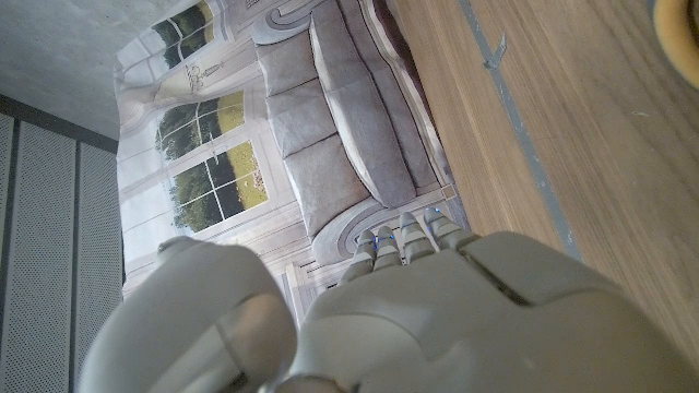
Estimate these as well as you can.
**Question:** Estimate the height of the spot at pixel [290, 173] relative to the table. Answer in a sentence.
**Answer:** Relative to the table, the height of the spot at pixel [290, 173] is 0.363m.

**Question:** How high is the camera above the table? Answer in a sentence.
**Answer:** The camera is 0.148m above the table.

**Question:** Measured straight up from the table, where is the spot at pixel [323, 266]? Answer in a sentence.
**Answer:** Relative to the table, the height of the spot at pixel [323, 266] is 0.325m.

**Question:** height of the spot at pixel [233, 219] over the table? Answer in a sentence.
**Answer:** Relative to the table, the height of the spot at pixel [233, 219] is 0.540m.

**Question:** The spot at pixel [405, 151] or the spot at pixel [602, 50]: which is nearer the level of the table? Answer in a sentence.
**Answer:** Of the spot at pixel [405, 151] and the spot at pixel [602, 50], the spot at pixel [602, 50] is lower.

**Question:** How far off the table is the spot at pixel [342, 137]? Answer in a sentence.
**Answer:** Relative to the table, the height of the spot at pixel [342, 137] is 0.214m.

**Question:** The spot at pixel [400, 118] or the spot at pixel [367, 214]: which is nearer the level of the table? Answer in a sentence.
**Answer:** Of the spot at pixel [400, 118] and the spot at pixel [367, 214], the spot at pixel [400, 118] is lower.

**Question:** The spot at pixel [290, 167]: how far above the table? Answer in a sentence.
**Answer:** The spot at pixel [290, 167] is 0.359m above the table.

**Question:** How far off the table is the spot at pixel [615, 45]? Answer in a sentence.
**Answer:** Measured up from the table, the spot at pixel [615, 45] is at 0.000m.

